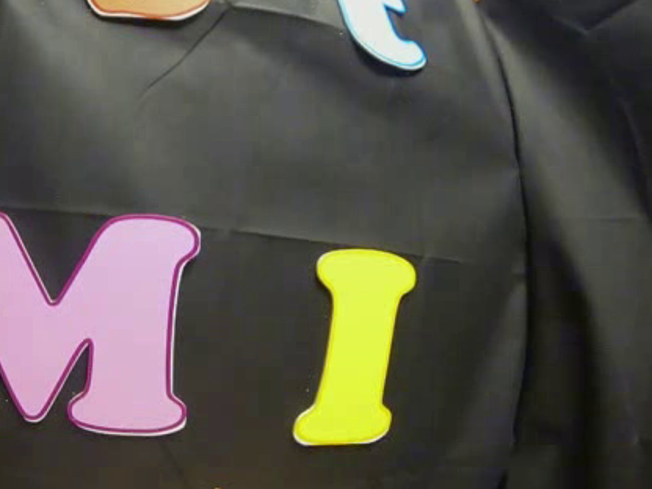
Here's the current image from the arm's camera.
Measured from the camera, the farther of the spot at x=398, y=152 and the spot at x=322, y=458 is the spot at x=398, y=152.
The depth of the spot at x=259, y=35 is 73 cm.
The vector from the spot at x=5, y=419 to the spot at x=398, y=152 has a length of 72 cm.
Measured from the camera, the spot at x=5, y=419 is 47 cm away.
